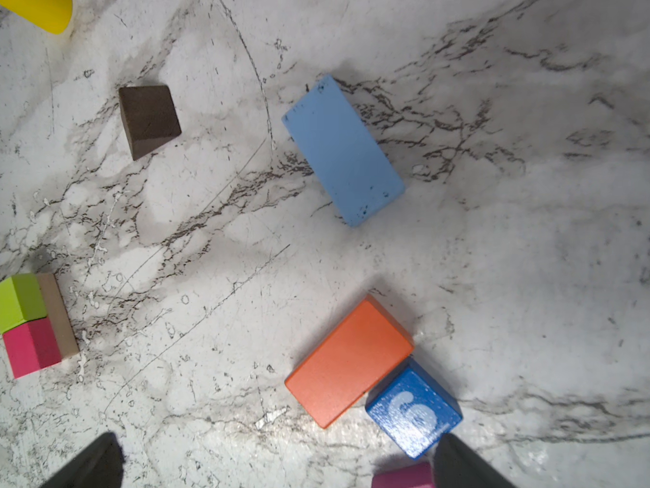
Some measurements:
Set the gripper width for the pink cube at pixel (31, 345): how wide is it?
About 3.1 cm, judging by the image.

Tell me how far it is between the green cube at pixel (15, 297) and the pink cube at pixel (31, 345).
They're about 3.1 cm apart.

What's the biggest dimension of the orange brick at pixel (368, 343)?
6.1 cm end to end.

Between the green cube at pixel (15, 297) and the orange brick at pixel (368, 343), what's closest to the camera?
The orange brick is in front.

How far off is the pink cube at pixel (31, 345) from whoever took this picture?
Estimated at 20.8 cm.

